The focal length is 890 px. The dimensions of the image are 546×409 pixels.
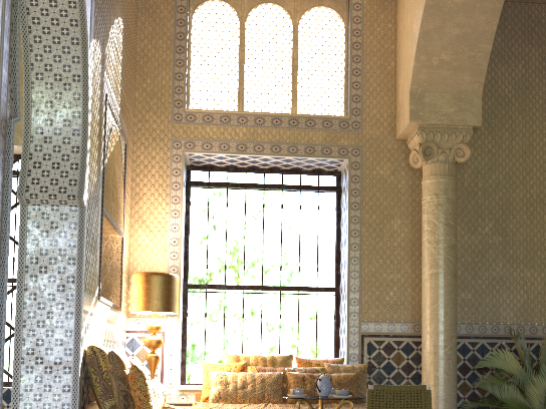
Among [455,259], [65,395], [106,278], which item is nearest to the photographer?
[65,395]

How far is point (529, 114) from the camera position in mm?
15791

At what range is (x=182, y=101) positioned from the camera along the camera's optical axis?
15454 millimetres

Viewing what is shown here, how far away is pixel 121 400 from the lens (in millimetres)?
10179

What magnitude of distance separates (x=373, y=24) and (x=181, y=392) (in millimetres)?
7205

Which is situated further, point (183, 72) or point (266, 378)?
point (183, 72)

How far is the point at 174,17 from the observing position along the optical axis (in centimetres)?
1572

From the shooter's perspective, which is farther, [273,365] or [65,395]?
[273,365]

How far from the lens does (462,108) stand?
14.6 meters

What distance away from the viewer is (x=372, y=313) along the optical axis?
15.0 metres

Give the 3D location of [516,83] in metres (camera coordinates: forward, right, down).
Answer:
(15.87, 4.34, -2.15)

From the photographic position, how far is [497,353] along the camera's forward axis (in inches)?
545

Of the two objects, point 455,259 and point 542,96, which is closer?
point 455,259

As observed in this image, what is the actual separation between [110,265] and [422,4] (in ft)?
20.3

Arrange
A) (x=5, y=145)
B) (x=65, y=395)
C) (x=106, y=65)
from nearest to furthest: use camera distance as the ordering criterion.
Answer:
(x=5, y=145)
(x=65, y=395)
(x=106, y=65)

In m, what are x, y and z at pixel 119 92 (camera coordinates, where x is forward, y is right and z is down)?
(13.34, -2.22, -1.61)

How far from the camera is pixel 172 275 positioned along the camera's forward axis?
45.6ft

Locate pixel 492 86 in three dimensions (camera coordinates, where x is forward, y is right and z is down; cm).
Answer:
(1585, 390, -209)

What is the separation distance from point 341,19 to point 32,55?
7454 mm

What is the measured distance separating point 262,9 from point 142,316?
5821 millimetres

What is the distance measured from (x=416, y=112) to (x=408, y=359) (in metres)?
4.14

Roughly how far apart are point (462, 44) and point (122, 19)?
5.22m

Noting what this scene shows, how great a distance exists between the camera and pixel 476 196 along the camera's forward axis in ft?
50.8
